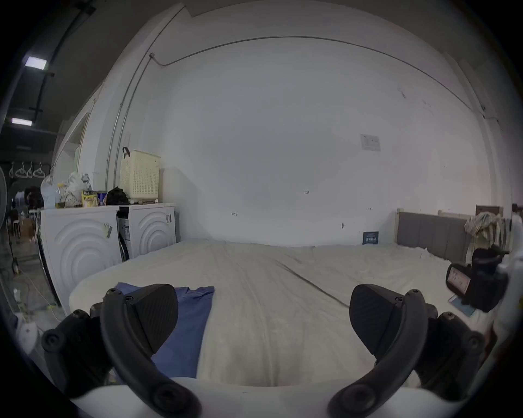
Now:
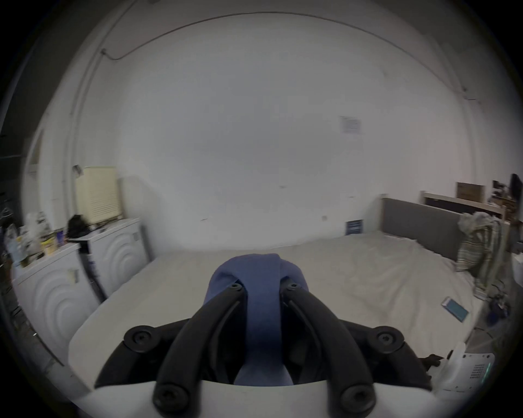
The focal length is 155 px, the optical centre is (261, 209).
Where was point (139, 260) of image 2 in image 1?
[167, 239]
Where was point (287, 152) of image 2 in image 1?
[313, 163]
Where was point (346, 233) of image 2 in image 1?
[363, 243]
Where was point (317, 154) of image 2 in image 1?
[340, 166]
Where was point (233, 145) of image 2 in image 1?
[267, 153]
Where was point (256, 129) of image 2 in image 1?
[288, 141]
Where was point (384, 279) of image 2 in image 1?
[392, 275]
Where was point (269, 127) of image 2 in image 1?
[300, 140]
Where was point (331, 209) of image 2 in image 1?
[349, 218]
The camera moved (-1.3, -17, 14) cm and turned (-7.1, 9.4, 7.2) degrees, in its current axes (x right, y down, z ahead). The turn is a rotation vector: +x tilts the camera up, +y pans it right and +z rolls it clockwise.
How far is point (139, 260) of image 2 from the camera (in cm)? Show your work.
In image 1: (167, 239)
Lens distortion: too large to triangulate
Depth by eye ≈ 98.0 cm
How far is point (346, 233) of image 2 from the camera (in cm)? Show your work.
In image 1: (363, 243)
Lens distortion: too large to triangulate
Depth by eye ≈ 124.9 cm
